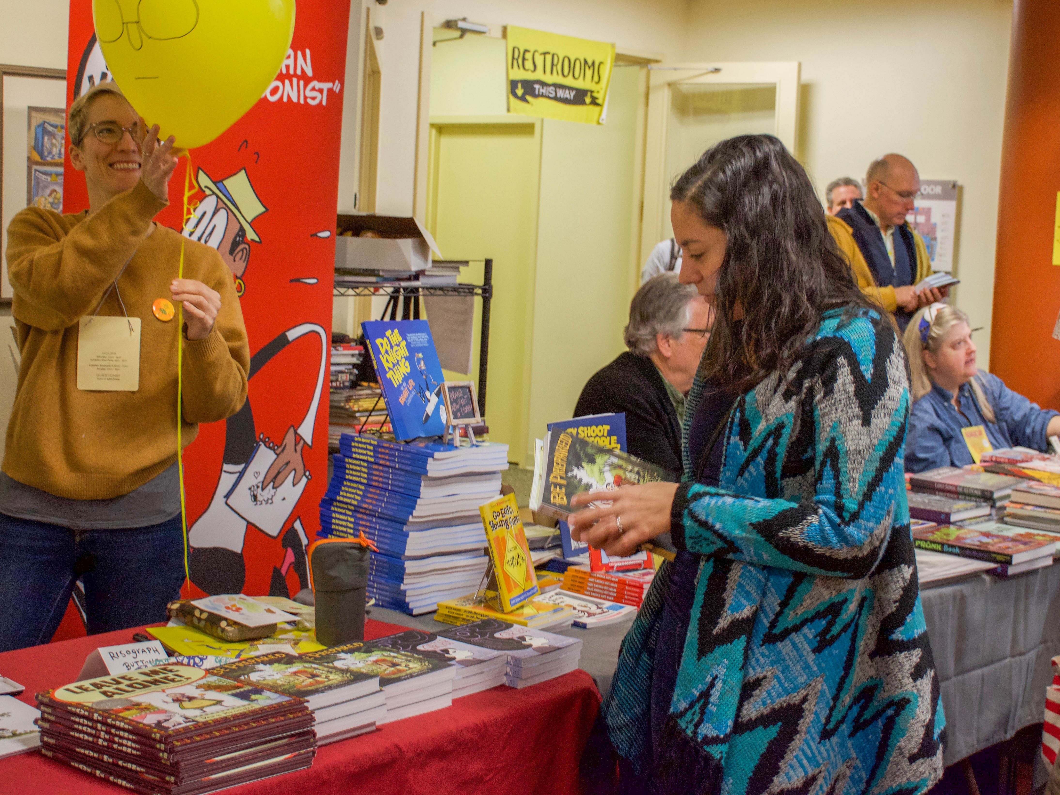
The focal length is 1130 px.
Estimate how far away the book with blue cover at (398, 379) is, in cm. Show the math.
Opposite edges: (393, 320), (428, 436)
True size ≈ 23.5 cm
Size in pixels = √((428 − 393)² + (436 − 320)²) = 121 px
Distance from the camera = focal length × true size ÷ size in pixels = 1130 × 23.5 ÷ 121 = 219.5 cm
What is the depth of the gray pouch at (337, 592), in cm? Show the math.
Opposite edges: (337, 538), (331, 647)
True size ≈ 16.3 cm
Size in pixels = √((337 − 331)² + (647 − 538)²) = 109 px
Distance from the camera = focal length × true size ÷ size in pixels = 1130 × 16.3 ÷ 109 = 169.0 cm
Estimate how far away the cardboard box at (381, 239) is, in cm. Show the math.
Opposite edges: (335, 248), (440, 251)
True size ≈ 29.5 cm
Size in pixels = √((440 − 335)² + (251 − 248)²) = 105 px
Distance from the camera = focal length × true size ÷ size in pixels = 1130 × 29.5 ÷ 105 = 317.5 cm
